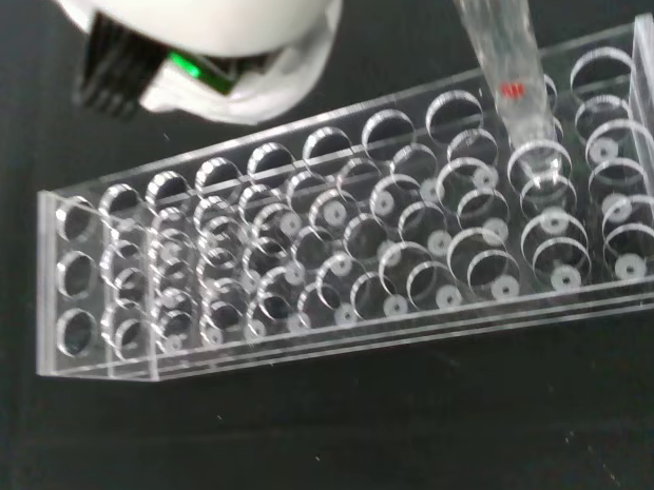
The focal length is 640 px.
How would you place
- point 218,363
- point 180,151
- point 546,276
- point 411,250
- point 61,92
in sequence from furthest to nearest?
point 61,92, point 180,151, point 218,363, point 411,250, point 546,276

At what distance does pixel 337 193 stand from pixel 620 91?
0.13 meters

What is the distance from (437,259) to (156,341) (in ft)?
0.48

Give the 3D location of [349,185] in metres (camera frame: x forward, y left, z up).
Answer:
(0.302, -0.011, 0.028)

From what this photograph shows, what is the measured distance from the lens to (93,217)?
0.31 m

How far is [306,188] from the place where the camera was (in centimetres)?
31.0

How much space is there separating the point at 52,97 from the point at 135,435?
210mm

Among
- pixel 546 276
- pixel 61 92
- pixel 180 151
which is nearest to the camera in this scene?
pixel 546 276

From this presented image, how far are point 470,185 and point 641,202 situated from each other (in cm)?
6.7

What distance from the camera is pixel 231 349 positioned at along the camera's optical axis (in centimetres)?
31.1

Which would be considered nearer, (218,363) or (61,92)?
(218,363)

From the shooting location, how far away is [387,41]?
0.31m

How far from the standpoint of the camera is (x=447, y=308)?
0.28 m

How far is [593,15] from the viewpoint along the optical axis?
0.910 ft

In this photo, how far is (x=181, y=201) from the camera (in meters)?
0.33

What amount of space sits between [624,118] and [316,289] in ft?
0.49

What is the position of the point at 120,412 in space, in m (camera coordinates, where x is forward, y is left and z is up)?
(0.328, 0.104, -0.085)

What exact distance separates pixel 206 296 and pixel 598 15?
0.22 m

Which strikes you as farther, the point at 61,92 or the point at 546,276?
the point at 61,92

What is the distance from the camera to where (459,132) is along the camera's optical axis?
0.29 m

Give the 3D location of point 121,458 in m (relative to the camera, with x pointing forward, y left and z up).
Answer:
(0.322, 0.101, -0.106)

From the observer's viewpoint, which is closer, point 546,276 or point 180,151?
point 546,276

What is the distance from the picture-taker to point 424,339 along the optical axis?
10.92 inches
